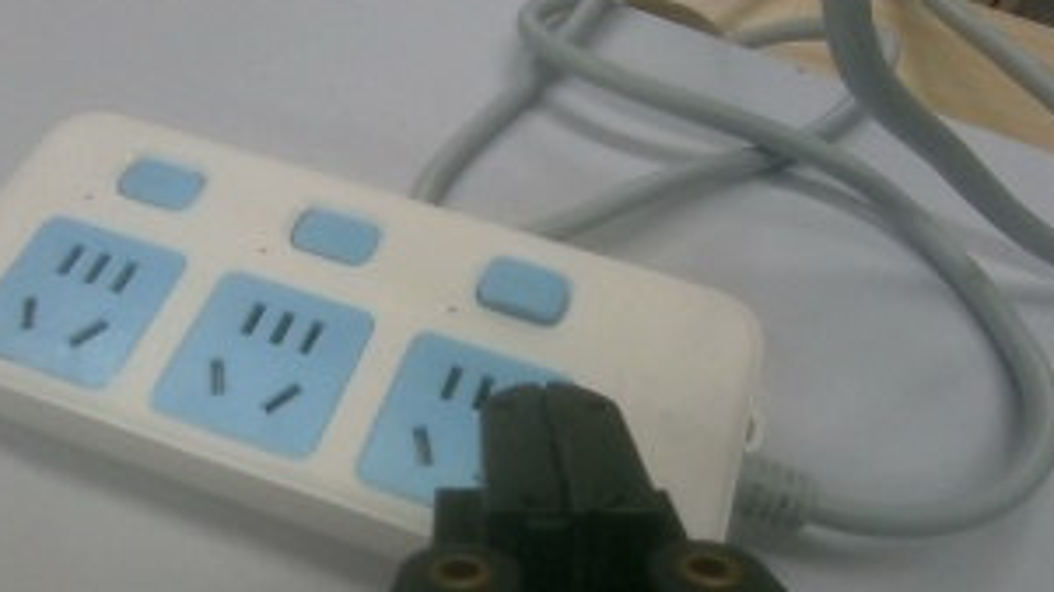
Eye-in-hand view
To carry the switch over to the power strip, should the arm head toward the left side of the frame?
yes
After mirroring the image horizontally, which of the two has the smaller x coordinate, the power strip or the switch?
the switch
